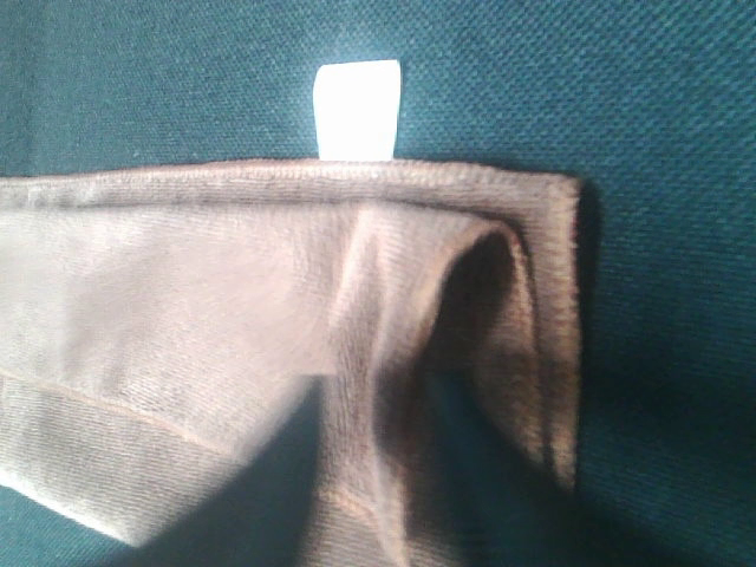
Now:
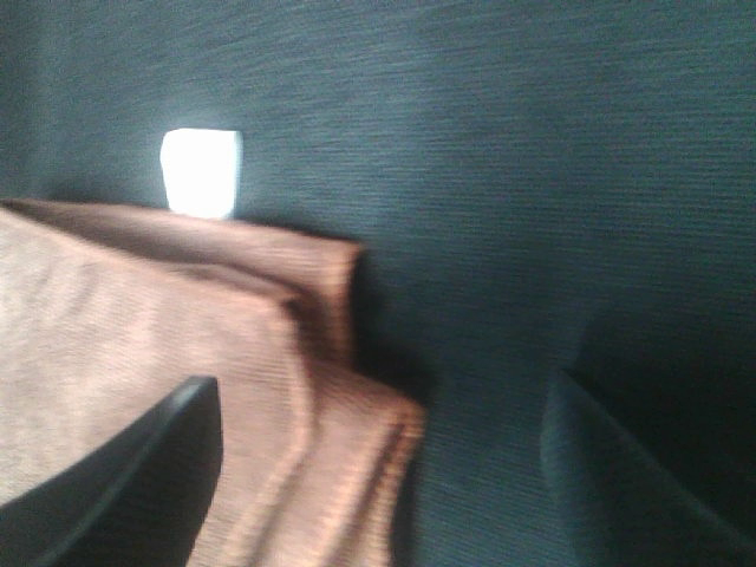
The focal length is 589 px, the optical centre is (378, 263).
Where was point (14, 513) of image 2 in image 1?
on the gripper
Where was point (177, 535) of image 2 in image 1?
on the gripper
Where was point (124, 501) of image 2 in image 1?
on the gripper
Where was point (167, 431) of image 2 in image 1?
on the gripper
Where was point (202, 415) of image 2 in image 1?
on the gripper
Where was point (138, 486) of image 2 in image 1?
on the gripper
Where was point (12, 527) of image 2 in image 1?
on the gripper
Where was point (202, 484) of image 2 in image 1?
on the gripper
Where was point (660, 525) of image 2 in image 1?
on the gripper
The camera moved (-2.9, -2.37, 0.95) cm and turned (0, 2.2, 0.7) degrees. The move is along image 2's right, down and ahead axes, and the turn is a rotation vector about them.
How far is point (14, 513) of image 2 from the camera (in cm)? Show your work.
Match in image 1: it moves with the camera, so can't triangulate
Estimated depth ≈ 7.1 cm
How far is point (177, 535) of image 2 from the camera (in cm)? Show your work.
Match in image 1: it moves with the camera, so can't triangulate
Estimated depth ≈ 9.7 cm
